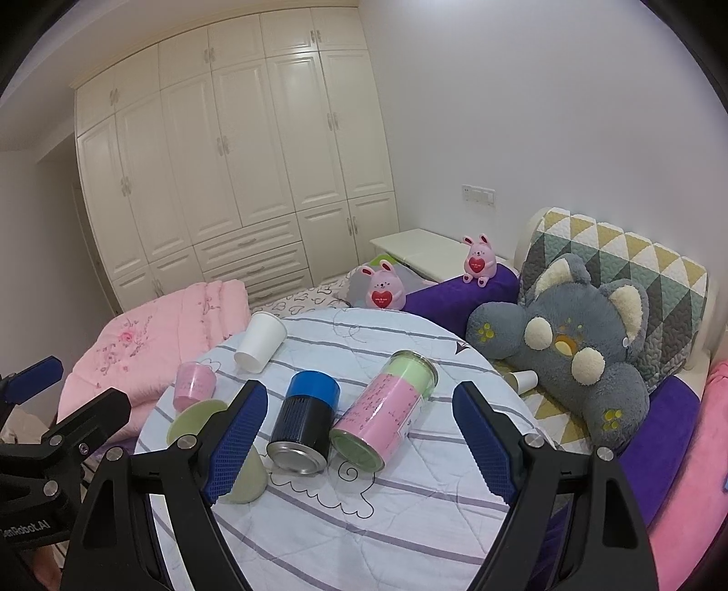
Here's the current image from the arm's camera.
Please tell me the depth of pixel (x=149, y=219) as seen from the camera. ~149.5 centimeters
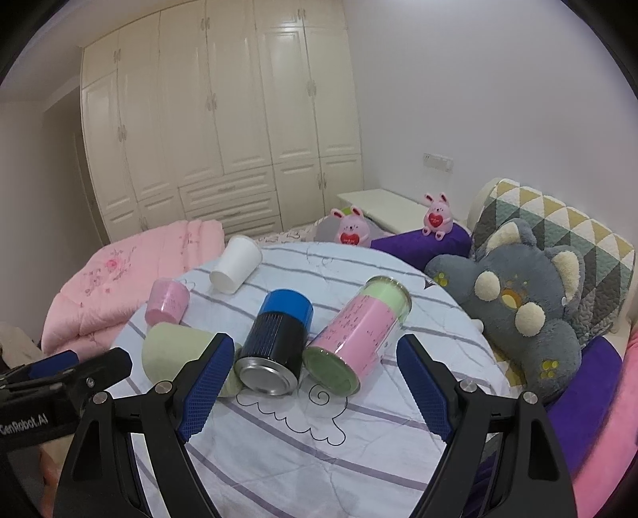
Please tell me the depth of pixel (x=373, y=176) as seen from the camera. ~190.0 centimeters
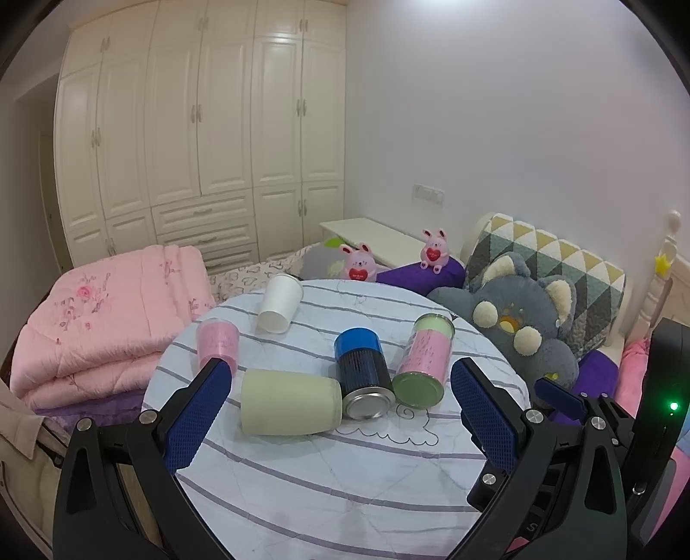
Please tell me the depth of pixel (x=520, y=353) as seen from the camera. ~66.0 centimeters
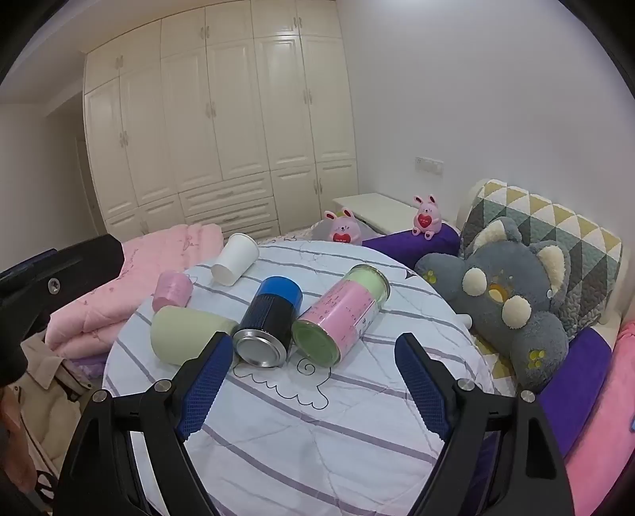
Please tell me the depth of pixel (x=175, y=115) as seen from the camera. ~140.2 centimeters
